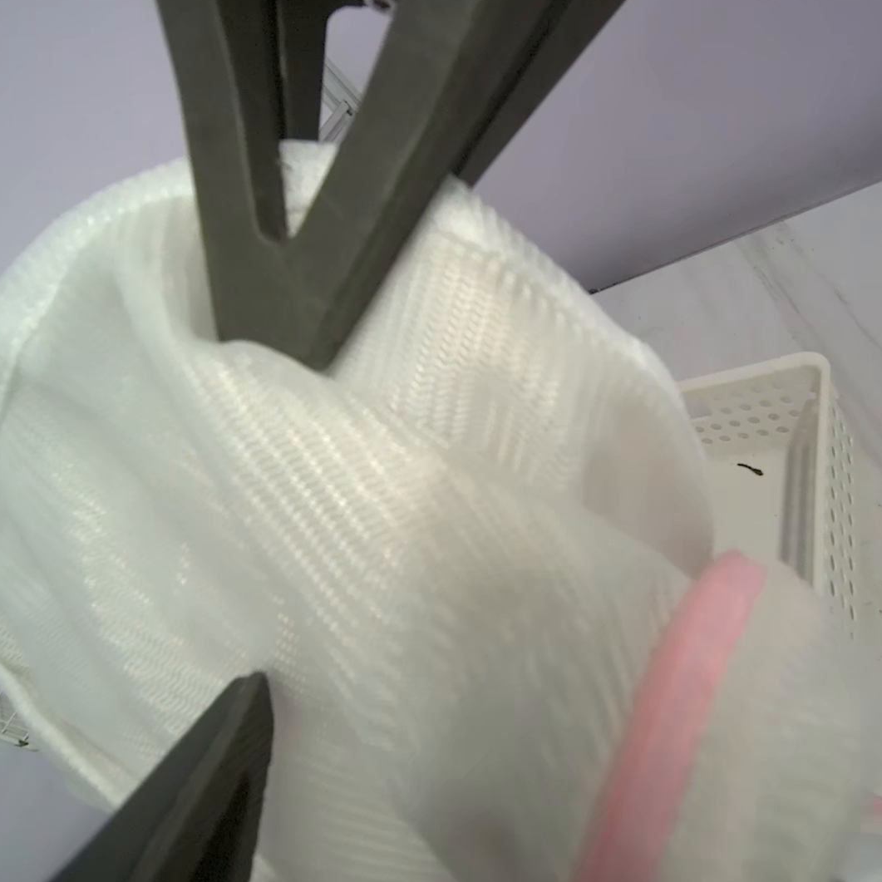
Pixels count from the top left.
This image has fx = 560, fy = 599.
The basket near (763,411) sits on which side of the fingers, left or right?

Right, that's it.

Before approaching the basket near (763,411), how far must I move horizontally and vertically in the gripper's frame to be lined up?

Go 24.2 centimetres to the right and 11.9 centimetres down.

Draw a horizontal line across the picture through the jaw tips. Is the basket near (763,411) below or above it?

The basket near (763,411) appears above the jaw tips in the picture.

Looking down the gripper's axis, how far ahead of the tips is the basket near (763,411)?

It's 31.5 centimetres.

